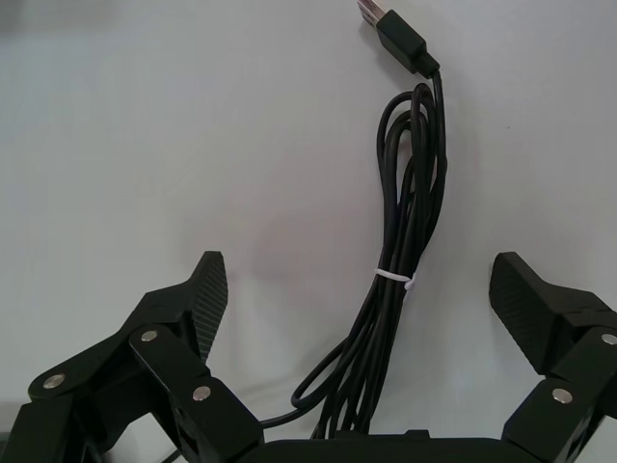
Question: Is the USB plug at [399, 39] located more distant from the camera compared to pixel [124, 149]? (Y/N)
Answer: N

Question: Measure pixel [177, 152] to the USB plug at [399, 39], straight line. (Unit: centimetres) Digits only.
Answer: 9.7

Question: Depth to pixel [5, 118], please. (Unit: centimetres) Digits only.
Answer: 19.5

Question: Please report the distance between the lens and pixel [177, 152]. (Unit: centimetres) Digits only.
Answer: 17.6

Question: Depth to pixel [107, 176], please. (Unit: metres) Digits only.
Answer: 0.184

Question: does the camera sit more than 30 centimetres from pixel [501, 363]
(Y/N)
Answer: N

